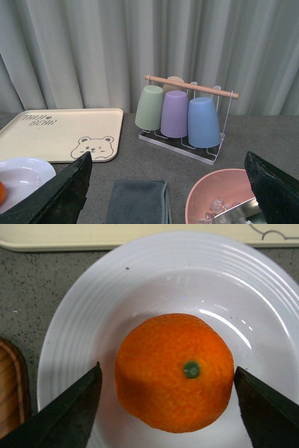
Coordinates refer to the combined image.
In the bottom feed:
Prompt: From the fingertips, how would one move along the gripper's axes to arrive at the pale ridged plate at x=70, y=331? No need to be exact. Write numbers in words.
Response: Six centimetres left / one centimetre up / three centimetres forward

